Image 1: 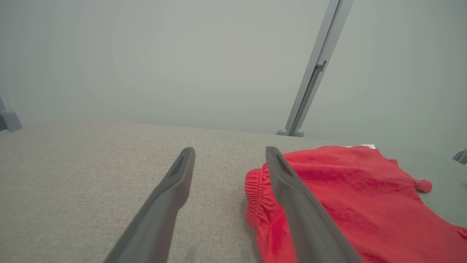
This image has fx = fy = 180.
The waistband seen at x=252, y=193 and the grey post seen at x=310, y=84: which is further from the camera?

the grey post

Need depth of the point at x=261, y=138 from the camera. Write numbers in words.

three hundred sixty-two millimetres

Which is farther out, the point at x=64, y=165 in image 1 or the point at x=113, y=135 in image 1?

the point at x=113, y=135 in image 1

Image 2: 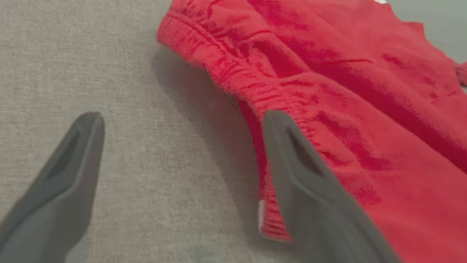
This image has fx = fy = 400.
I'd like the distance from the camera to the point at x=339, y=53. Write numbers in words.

two hundred eight millimetres

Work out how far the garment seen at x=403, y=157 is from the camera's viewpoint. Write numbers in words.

one hundred ninety-nine millimetres

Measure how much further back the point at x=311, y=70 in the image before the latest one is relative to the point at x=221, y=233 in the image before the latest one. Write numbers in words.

four hundred fourteen millimetres

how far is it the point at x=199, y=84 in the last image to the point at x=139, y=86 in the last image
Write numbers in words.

thirty-three millimetres

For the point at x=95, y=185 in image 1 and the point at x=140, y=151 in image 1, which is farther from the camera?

the point at x=140, y=151 in image 1

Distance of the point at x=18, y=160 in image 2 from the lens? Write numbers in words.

one hundred forty-five millimetres

